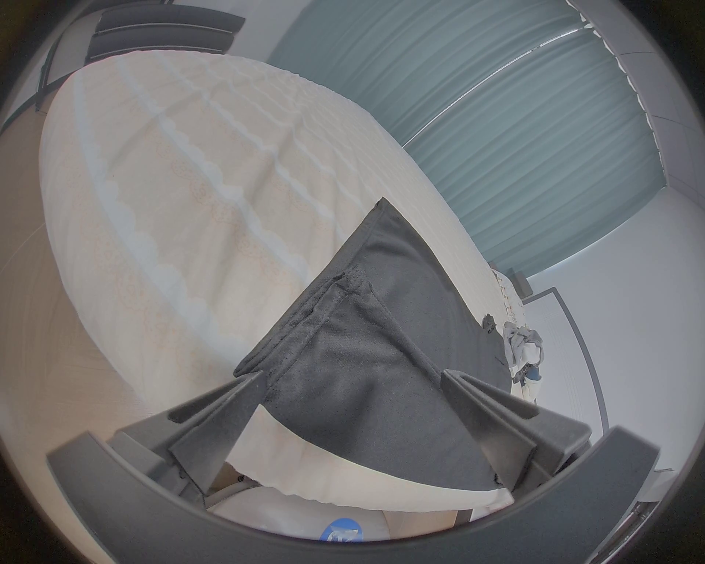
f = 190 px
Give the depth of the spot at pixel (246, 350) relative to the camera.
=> 95 mm
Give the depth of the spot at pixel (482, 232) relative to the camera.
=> 1525 mm
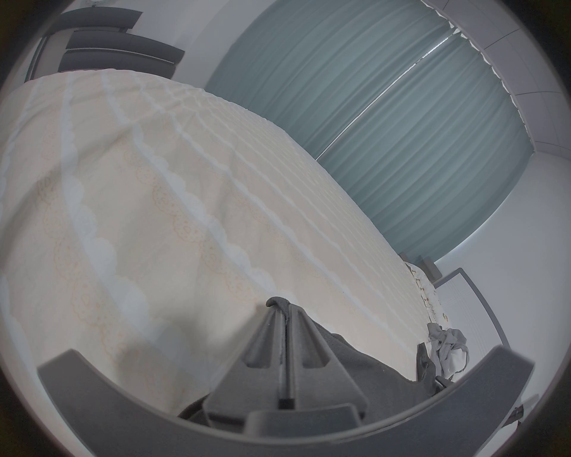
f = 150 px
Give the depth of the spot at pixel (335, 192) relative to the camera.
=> 671 mm
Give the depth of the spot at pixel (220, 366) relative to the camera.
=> 62 mm
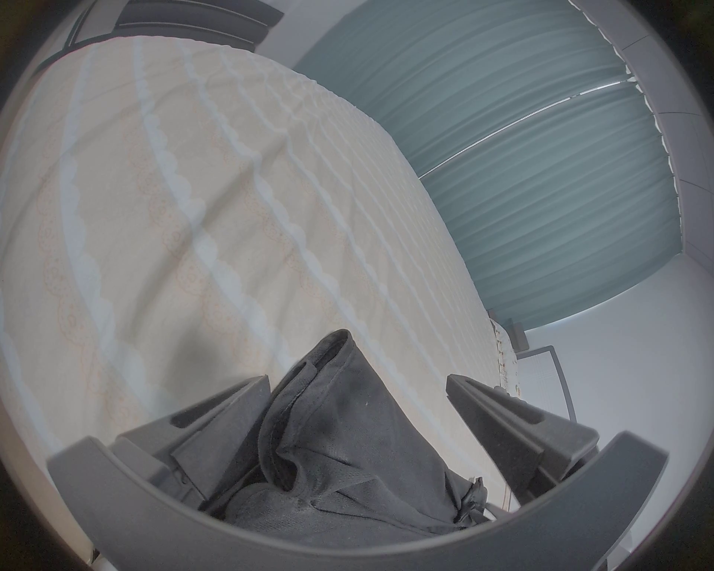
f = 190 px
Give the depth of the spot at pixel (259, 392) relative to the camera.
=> 86 mm
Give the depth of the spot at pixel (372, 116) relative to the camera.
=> 1278 mm
